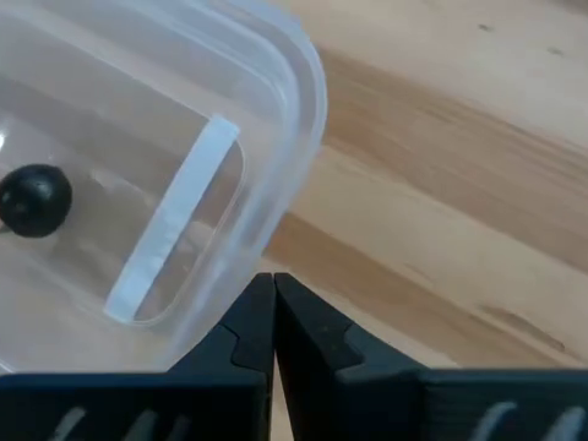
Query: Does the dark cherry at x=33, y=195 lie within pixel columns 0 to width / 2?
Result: Yes
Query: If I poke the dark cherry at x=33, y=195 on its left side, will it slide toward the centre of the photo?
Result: Yes
